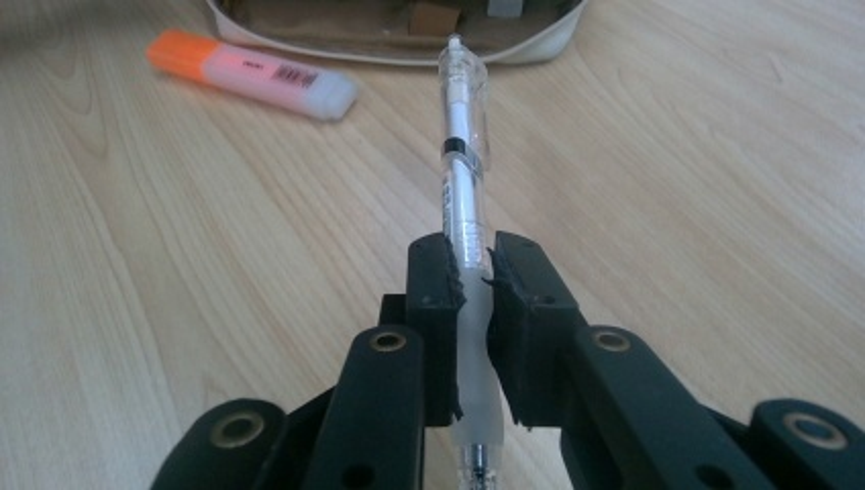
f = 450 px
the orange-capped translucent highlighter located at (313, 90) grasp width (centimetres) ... 2.3
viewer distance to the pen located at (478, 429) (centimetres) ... 8.4
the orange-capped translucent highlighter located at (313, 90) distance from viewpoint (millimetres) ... 212
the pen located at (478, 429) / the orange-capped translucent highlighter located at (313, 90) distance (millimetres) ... 180
